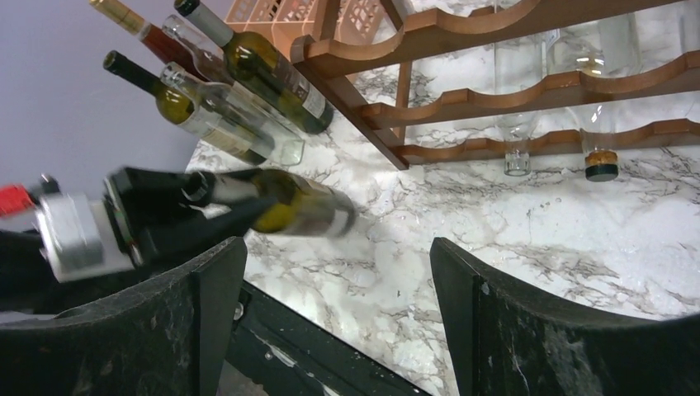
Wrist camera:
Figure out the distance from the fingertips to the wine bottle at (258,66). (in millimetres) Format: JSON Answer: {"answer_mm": 416}
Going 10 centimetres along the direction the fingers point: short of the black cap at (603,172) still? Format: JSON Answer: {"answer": true}
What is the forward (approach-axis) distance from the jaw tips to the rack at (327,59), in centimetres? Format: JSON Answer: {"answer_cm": 21.9}
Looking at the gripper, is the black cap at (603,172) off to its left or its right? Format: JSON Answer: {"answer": "right"}
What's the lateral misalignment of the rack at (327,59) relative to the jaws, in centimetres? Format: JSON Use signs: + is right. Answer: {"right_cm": -1.6}
